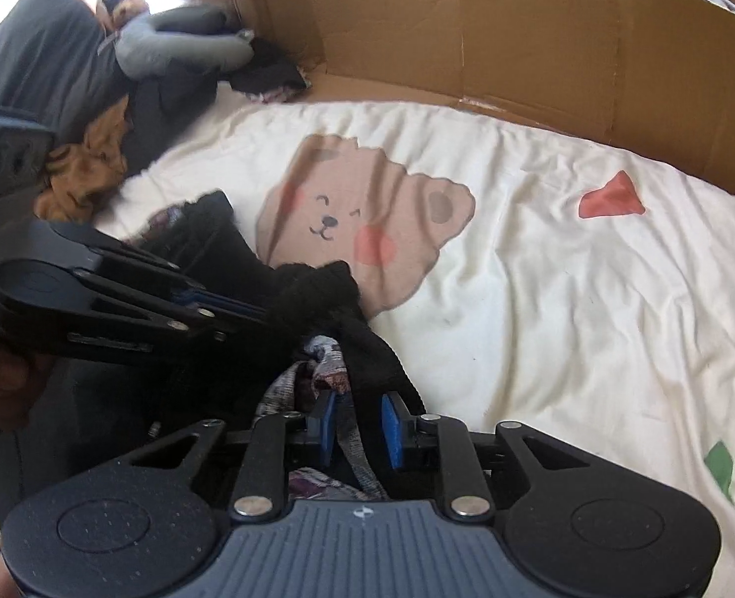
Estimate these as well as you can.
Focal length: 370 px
Input: What depth would a depth sensor at the camera report for the cardboard wall at pixel x=568, y=59? Report lengths in centimetres.
Output: 31.4 cm.
Input: Is the surface at x=470, y=237 less than 10 cm from the camera? Return a boolean.
Output: False
Input: Report the depth value at the surface at x=171, y=357. Report lengths in centimetres.
Output: 15.0 cm.
Input: Looking at this photo, what's the depth of the surface at x=615, y=427? Report lengths in centimetres.
Output: 17.2 cm.
